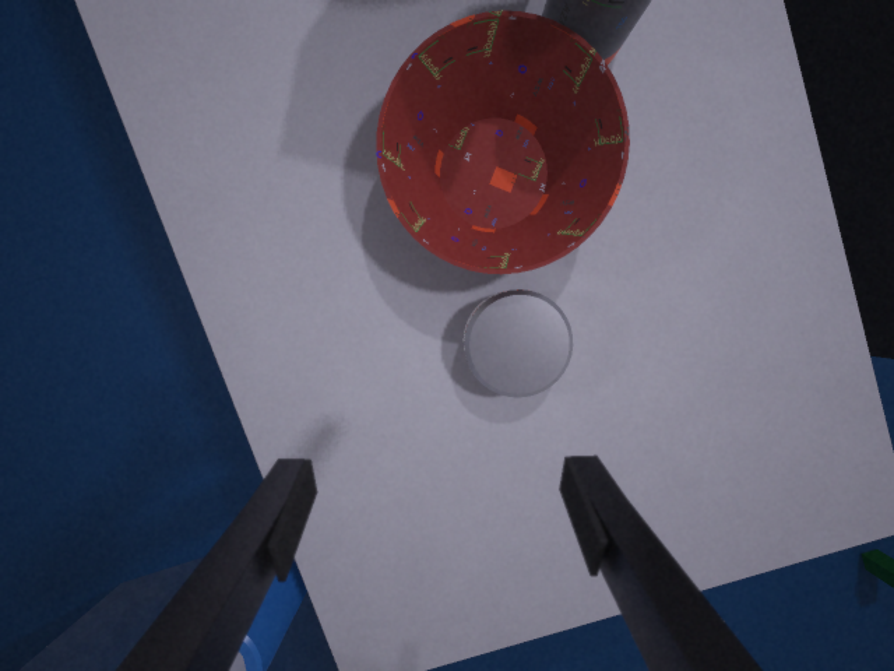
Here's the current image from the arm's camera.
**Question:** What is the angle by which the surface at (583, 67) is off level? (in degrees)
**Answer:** about 57 deg

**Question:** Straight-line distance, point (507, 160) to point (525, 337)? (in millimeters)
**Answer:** about 147 mm

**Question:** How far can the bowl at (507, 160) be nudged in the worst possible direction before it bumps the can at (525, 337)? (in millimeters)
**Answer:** about 25 mm

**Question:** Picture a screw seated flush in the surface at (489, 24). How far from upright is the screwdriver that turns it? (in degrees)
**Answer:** about 56 deg

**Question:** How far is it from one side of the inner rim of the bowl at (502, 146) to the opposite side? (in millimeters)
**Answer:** about 164 mm

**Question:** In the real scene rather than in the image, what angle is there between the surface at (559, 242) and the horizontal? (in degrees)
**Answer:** about 57 deg

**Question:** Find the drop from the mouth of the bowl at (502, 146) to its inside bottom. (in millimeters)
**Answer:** about 58 mm

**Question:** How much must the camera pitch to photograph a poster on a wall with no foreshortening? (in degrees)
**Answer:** about 84 deg

